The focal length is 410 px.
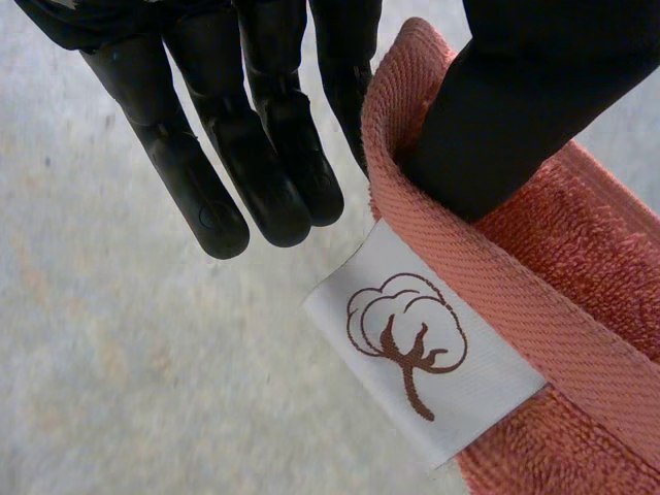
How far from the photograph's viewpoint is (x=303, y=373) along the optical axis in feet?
1.861

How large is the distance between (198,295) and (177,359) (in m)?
0.090

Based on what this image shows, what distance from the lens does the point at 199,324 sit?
1.836 feet

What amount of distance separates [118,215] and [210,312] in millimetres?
195

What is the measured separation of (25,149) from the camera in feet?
1.892

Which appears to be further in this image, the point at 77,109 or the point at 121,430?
the point at 77,109

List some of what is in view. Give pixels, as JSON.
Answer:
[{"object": "white label", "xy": [423, 352]}]

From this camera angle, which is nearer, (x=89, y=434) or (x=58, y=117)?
(x=89, y=434)

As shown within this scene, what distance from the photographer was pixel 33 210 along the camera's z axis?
559mm

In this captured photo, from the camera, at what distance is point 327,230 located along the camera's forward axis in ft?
2.053

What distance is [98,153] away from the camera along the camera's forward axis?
1.947ft

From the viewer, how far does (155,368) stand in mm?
536

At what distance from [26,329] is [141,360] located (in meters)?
0.151

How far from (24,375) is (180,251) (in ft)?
0.806

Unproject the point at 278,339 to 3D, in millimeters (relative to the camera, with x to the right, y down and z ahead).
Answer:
(-74, 126, 573)

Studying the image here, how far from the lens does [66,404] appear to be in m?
0.508

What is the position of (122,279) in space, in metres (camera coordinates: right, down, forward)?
(-0.288, 0.040, 0.556)

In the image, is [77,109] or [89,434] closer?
[89,434]
